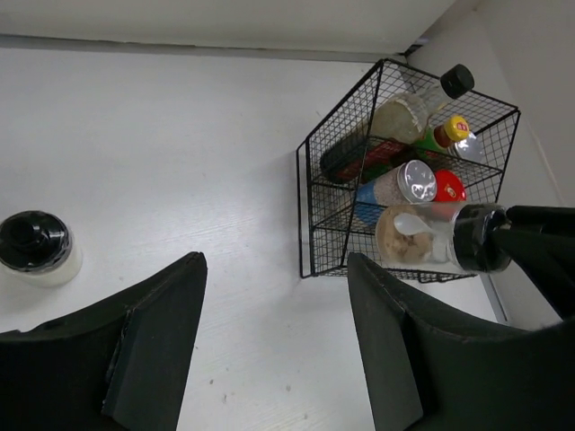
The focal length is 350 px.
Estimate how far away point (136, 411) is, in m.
0.083
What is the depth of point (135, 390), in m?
0.082
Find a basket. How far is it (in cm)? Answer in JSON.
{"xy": [332, 233], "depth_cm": 58.6}
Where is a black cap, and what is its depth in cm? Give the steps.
Position in the image: (458, 81)
Edges: (444, 90), (470, 73)
Size in pixels = sqrt((470 - 444)**2 + (90 - 73)**2) = 31 px
Actual size ~ 3.2 cm
Depth = focal length * actual size / size in pixels = 350 * 3.2 / 31 = 36.1 cm
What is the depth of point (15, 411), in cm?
5.1
